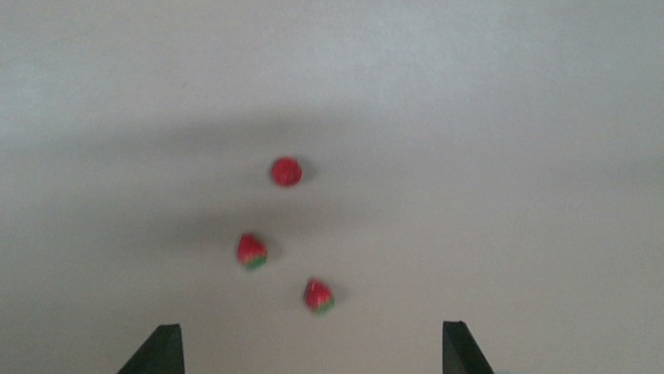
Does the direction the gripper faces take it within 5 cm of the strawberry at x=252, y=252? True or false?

false

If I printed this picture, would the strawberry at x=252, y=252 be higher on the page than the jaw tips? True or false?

true

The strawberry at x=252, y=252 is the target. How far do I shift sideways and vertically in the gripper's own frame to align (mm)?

left by 85; down by 68

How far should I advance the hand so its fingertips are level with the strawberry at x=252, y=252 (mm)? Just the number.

315

